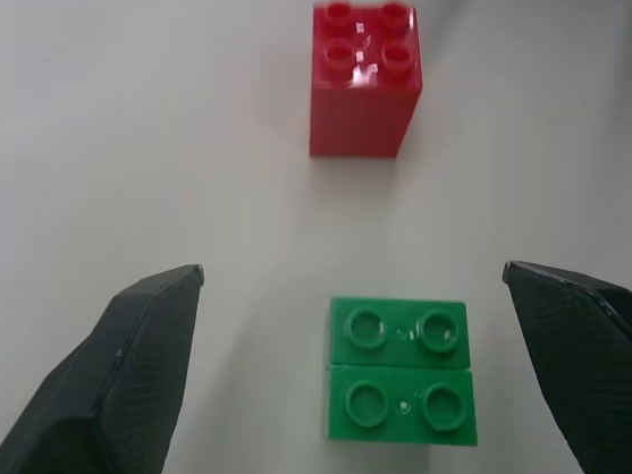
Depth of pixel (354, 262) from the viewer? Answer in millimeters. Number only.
151
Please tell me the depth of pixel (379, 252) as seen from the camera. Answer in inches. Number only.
6.0
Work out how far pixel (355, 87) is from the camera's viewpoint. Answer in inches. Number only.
5.4
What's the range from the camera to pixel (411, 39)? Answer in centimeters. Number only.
14.1
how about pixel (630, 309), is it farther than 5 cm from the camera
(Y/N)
Y.
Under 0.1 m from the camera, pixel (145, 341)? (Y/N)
Y.
